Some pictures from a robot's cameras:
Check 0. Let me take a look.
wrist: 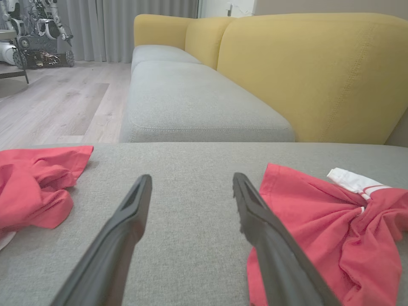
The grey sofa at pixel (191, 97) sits 28 in from the camera.
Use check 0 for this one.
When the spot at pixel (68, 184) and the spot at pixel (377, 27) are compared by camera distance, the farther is the spot at pixel (377, 27).
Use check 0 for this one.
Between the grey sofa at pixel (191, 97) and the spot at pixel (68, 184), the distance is 21 in.
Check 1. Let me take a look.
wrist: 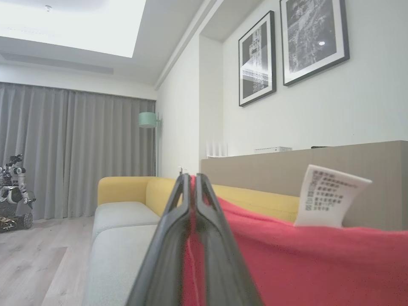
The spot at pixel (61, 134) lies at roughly 126 in from the camera.
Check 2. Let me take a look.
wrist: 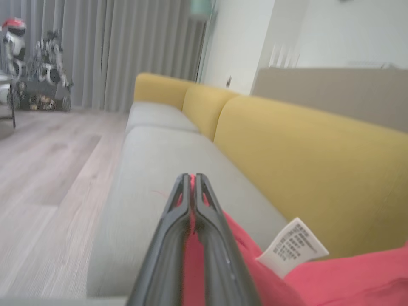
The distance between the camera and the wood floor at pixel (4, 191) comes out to 38 in.
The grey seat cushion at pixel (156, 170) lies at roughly 29 in from the camera.
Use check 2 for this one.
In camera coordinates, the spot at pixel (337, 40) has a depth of 53 in.
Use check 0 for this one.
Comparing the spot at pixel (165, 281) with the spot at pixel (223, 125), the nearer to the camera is the spot at pixel (165, 281).
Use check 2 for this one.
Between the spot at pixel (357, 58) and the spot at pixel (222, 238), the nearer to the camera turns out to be the spot at pixel (222, 238).
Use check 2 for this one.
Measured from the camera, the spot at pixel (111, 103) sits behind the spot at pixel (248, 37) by 55 in.
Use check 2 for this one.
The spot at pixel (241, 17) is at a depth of 82 in.
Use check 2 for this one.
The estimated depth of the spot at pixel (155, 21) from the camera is 121 in.
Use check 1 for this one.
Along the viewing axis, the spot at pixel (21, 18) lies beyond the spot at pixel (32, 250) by 15 in.
